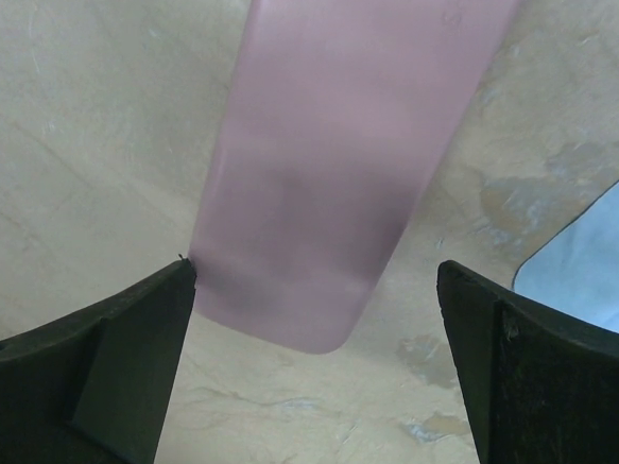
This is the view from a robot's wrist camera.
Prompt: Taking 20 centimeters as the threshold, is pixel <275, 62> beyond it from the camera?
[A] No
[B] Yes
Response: [A] No

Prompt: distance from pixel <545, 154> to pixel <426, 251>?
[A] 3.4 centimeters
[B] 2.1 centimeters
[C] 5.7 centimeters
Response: [C] 5.7 centimeters

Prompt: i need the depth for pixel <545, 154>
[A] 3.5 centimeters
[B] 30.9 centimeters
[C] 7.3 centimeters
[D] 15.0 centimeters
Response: [D] 15.0 centimeters

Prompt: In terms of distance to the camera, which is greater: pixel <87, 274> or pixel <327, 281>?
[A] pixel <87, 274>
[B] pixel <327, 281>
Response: [A] pixel <87, 274>

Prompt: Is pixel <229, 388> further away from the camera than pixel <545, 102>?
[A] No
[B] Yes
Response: [B] Yes

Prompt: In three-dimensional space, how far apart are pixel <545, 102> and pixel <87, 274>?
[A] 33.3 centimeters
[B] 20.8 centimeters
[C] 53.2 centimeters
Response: [B] 20.8 centimeters

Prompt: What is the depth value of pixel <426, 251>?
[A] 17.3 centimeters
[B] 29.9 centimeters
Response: [A] 17.3 centimeters

